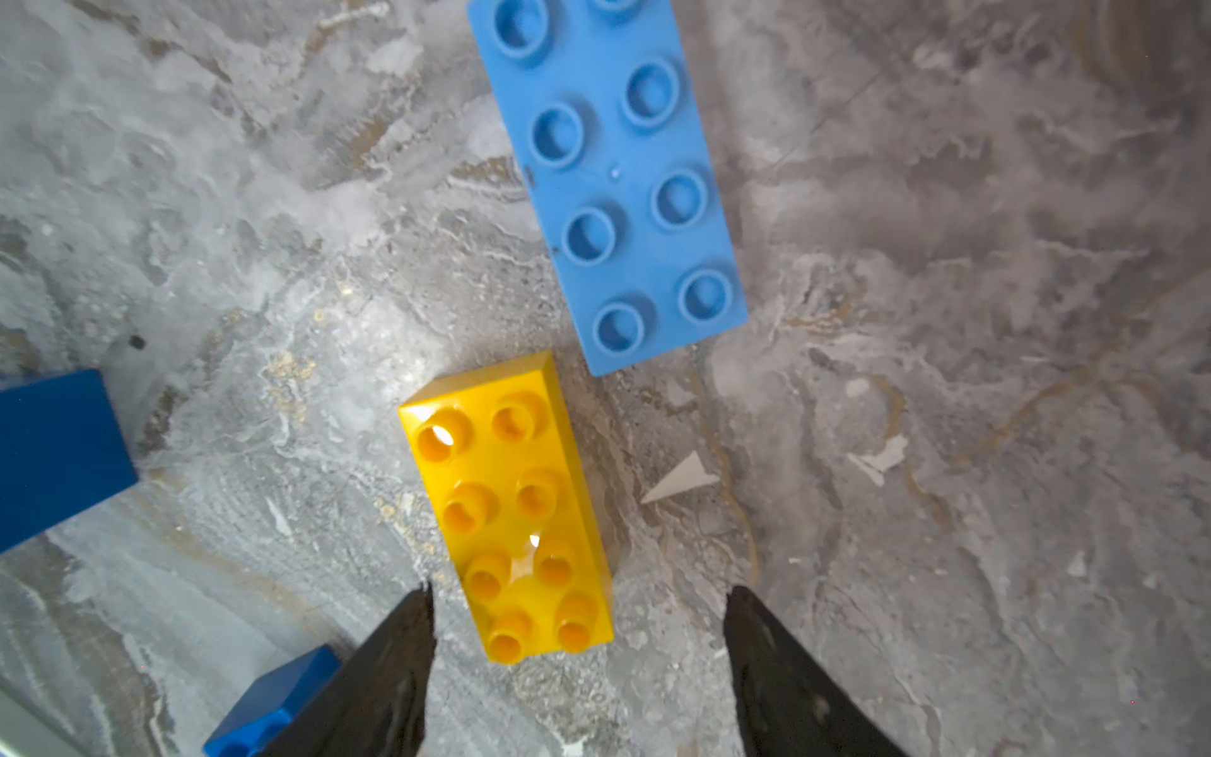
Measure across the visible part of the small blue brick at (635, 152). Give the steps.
Physical size ≈ 3.2 cm
Opposite edges: (528, 190), (702, 130)
Size in pixels = √((702 − 528)² + (190 − 130)²) = 184 px
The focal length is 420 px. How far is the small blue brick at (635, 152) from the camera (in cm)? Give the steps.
Distance = focal length × physical size / size in pixels = 420 × 3.2 / 184 = 7.3 cm
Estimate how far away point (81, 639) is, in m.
0.13
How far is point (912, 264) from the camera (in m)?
0.10
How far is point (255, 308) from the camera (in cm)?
10.5
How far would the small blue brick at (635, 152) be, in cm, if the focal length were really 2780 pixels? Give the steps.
Distance = focal length × physical size / size in pixels = 2780 × 3.2 / 184 = 48.3 cm
